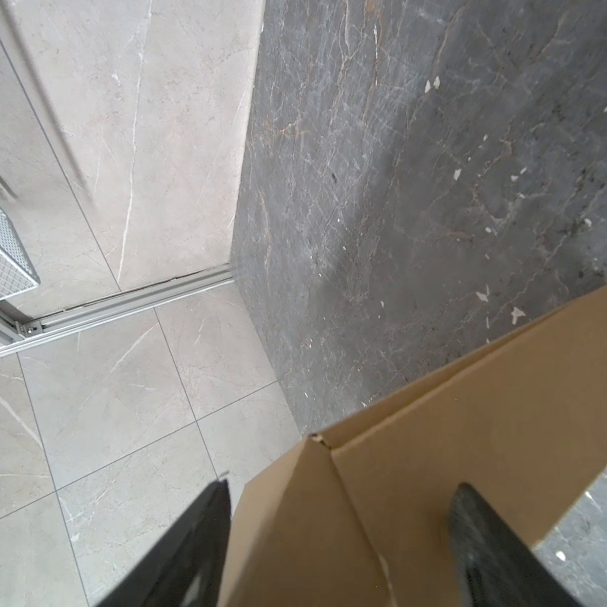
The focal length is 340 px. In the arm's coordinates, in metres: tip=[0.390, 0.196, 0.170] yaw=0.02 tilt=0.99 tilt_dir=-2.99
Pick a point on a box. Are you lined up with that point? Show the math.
Box: at (480, 437)
Where the gripper would land, going straight down: (344, 498)
Error right in the image ≈ 0.007 m
Error up in the image ≈ -0.003 m
Image right, in the arm's axes = (cos(yaw), sin(yaw)) = (cos(0.02), sin(0.02)) = (1.000, 0.020)
Image up, in the arm's axes = (-sin(yaw), cos(yaw)) = (-0.020, 1.000)
Move = error right × image right + error up × image up = 0.007 × (1.000, 0.020) + (-0.003) × (-0.020, 1.000) = (0.007, -0.003) m
New position = tip + move = (0.390, 0.196) + (0.007, -0.003) = (0.397, 0.193) m
Distance to move = √(0.007² + (-0.003)²) = 0.008 m
Lined up (within 0.02 m)? 0.008 < 0.02, so yes
